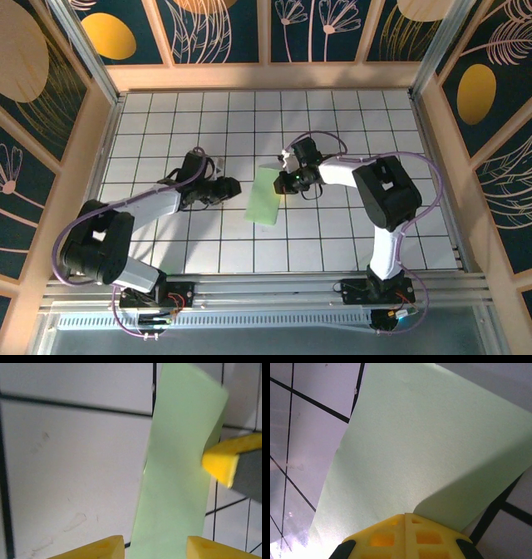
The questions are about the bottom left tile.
the paper at (177,477) L/R of the jaws:
Right
end effector approach distance the paper at (177,477):
9 cm
